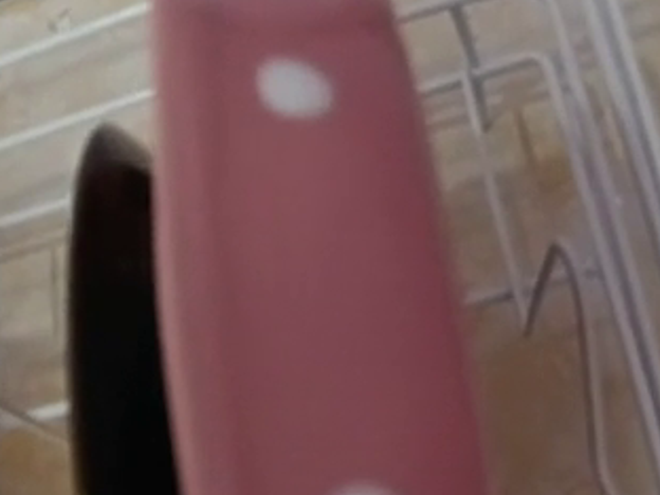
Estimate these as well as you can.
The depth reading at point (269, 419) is 8.5 centimetres.
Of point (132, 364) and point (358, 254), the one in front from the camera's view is point (358, 254).
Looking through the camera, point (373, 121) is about 10.0 centimetres away.
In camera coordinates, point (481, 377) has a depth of 27.3 centimetres.
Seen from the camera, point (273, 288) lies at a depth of 8.9 centimetres.
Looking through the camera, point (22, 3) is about 37.9 centimetres away.
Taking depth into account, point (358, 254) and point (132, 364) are 6.1 centimetres apart.
